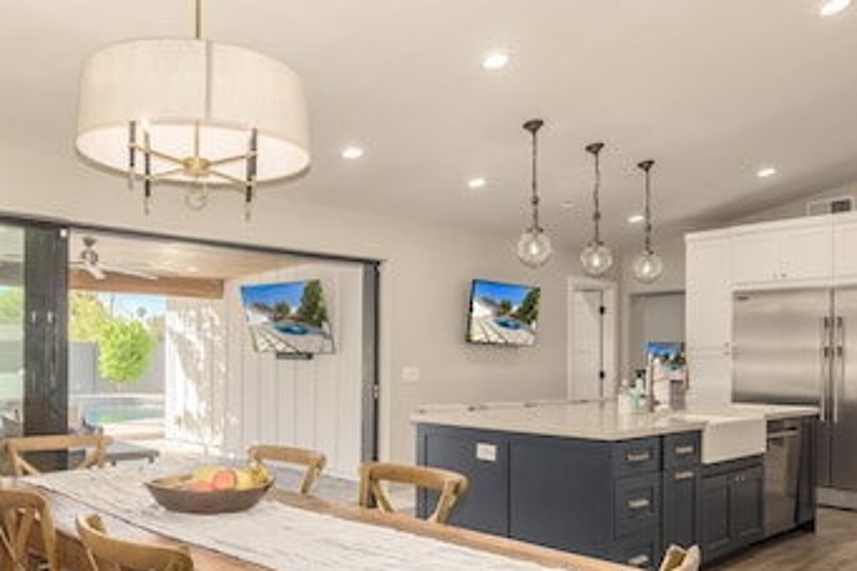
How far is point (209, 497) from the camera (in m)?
2.121
